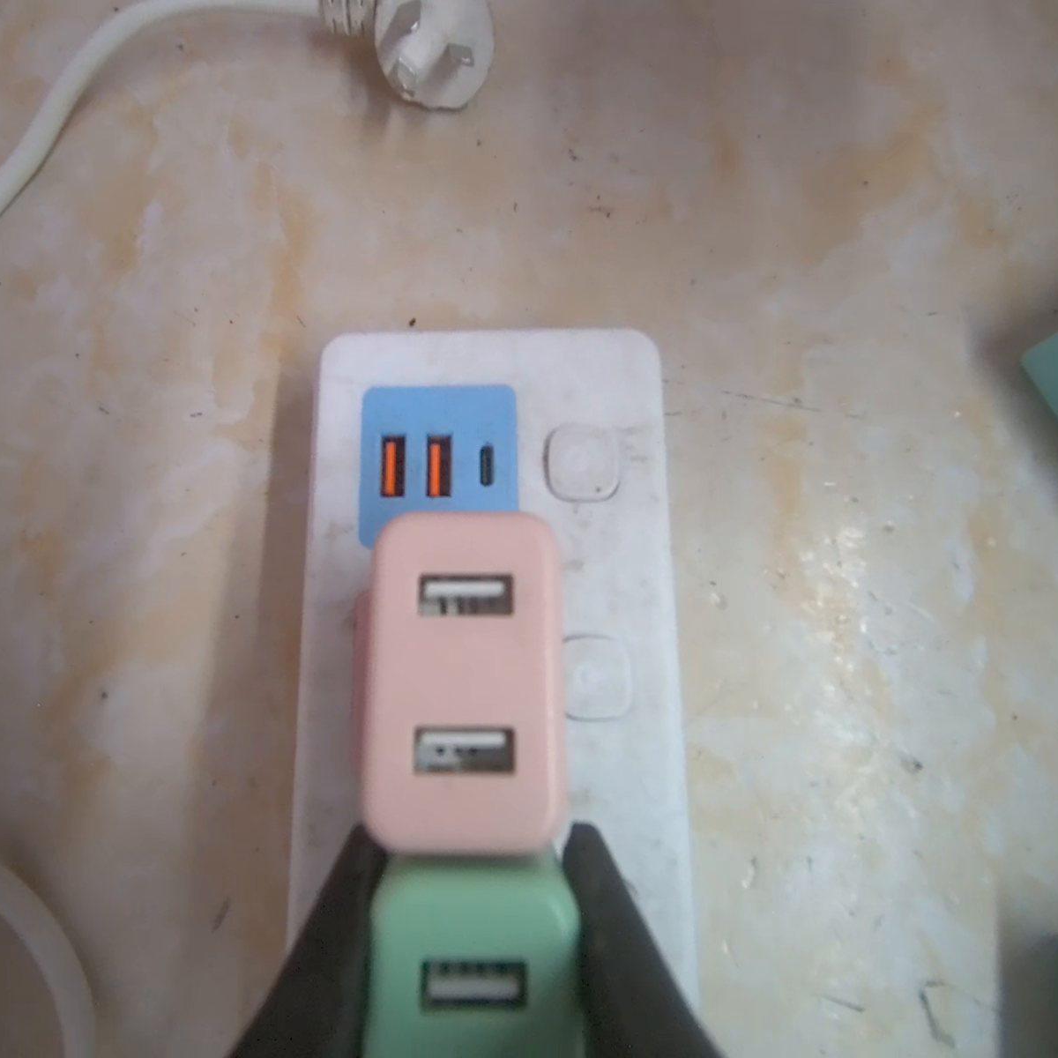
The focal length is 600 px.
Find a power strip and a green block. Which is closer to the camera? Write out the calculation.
Power strip: pixel (582, 468), depth ≈ 12.6 cm
Green block: pixel (476, 923), depth ≈ 6.9 cm
Depths: 6.9 < 12.6
Closer to the camera: green block
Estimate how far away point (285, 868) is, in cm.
14.2
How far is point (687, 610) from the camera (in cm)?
15.1
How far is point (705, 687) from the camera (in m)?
0.147
